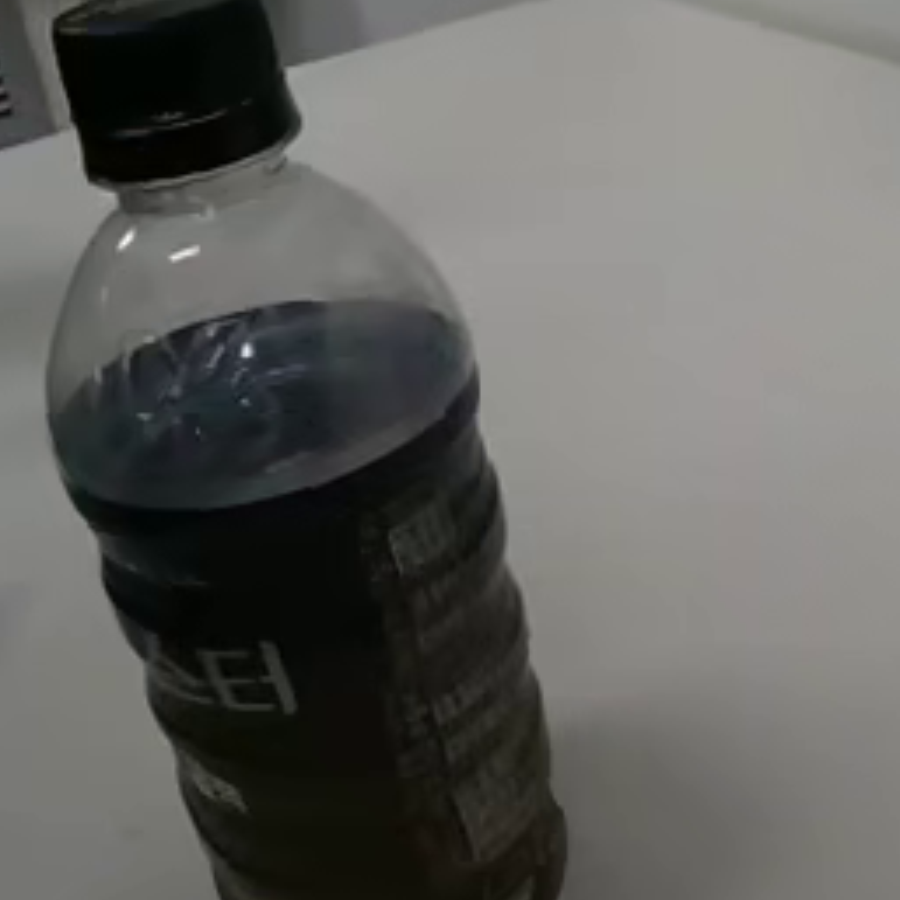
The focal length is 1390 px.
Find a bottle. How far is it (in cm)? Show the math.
Position in the image: (309, 572)
Edges: (95, 539), (490, 462)
Span in the image = sqrt((490 - 95)**2 + (539 - 462)**2) = 402 px
True span ~ 6.3 cm
Distance = focal length * true span / span in the image = 1390 * 6.3 / 402 = 21.8 cm
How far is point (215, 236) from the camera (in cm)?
19.8
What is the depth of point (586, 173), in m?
0.635
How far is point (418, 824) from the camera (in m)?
0.233
